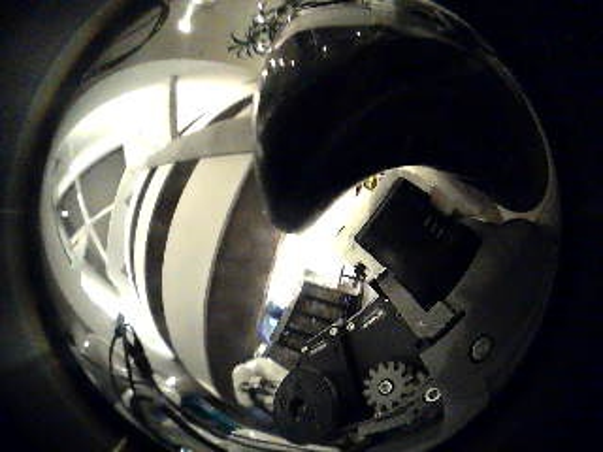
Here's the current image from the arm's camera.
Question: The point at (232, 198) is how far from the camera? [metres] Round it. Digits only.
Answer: 1.7

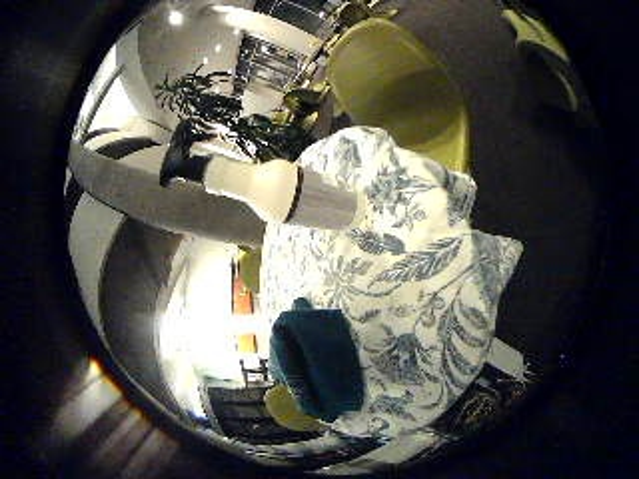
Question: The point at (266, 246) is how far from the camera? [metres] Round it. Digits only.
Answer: 0.7

